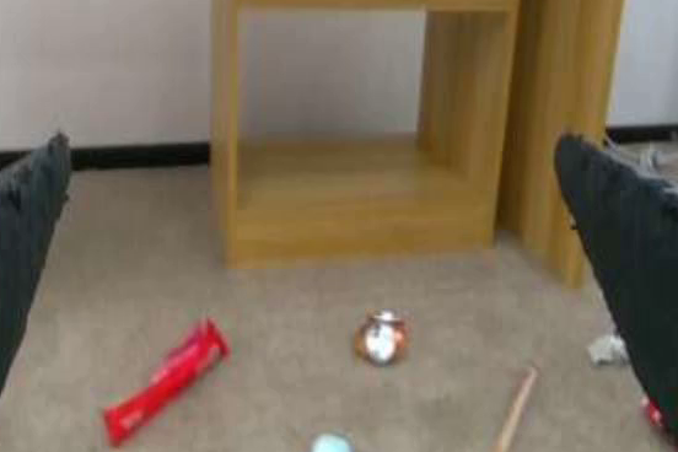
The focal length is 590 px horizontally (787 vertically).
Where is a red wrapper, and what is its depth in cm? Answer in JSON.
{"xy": [203, 349], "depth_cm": 91.0}
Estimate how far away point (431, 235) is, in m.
1.257
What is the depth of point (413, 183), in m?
1.343
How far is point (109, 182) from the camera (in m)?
1.509
